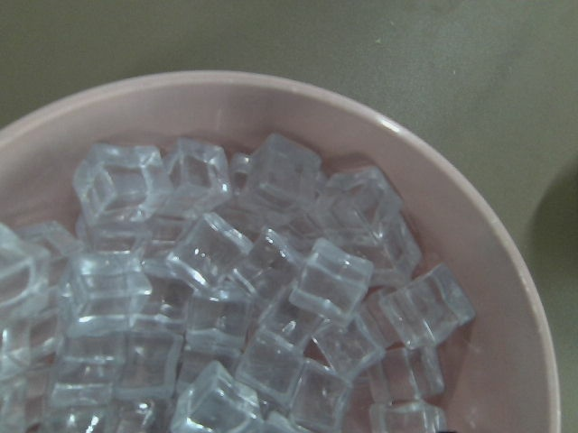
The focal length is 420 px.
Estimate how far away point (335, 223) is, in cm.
14.6
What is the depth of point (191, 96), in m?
0.119
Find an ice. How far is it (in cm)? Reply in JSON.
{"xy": [121, 184], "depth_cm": 13.5}
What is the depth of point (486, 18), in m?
0.238
